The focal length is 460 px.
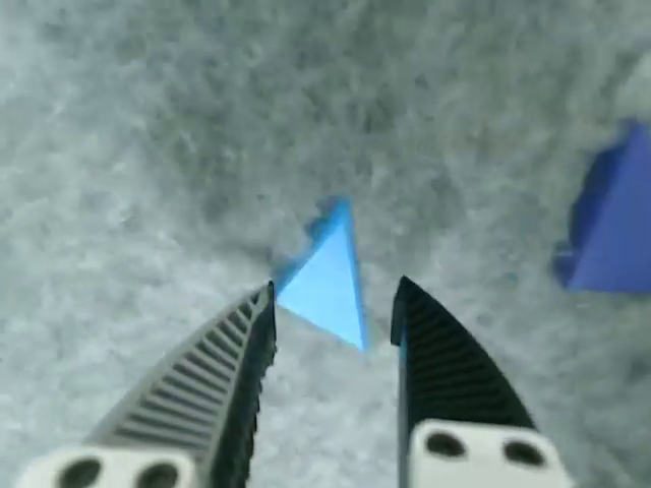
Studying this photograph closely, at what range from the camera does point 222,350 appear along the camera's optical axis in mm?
99

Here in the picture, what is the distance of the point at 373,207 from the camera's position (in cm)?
12.0

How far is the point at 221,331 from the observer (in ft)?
0.344

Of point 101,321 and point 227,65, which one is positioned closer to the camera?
point 227,65

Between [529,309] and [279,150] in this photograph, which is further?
[529,309]

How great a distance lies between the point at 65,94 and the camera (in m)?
0.102

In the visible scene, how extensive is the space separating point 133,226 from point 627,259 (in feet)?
0.426

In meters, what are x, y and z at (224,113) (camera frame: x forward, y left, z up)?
(0.106, 0.023, 0.031)

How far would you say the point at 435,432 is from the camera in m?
0.074

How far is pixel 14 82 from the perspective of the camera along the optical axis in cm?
10.1

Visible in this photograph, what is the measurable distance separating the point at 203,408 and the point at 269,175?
57 mm

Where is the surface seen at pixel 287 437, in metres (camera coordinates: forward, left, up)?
(0.160, 0.013, -0.066)

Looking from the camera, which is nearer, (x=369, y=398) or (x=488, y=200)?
(x=488, y=200)

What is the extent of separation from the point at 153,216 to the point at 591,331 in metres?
0.135

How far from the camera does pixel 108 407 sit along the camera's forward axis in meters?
0.148

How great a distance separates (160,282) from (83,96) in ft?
0.165

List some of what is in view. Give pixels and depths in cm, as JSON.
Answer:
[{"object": "light blue triangle", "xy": [327, 280], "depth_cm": 12.4}]

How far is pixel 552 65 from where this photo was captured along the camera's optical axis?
10.6 cm
